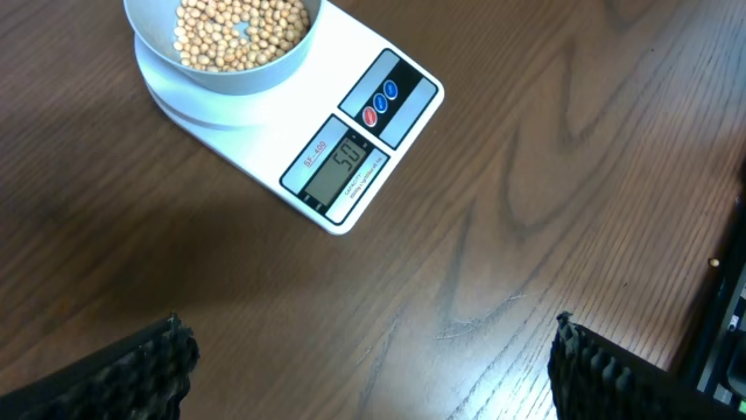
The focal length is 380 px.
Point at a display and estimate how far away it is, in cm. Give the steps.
Location: (345, 159)
Endpoints: (315, 198), (357, 145)
Apparent span = √((357 - 315)² + (198 - 145)²) = 68 px
True span ≈ 5.1 cm
Distance = focal length · true span / apparent span = 380 · 5.1 / 68 = 28.5 cm
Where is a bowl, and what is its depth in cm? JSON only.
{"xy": [226, 83], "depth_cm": 23.1}
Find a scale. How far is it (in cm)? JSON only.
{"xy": [317, 134], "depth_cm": 28.0}
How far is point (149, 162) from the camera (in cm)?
28.3
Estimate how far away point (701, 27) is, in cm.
37.6
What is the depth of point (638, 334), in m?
0.297
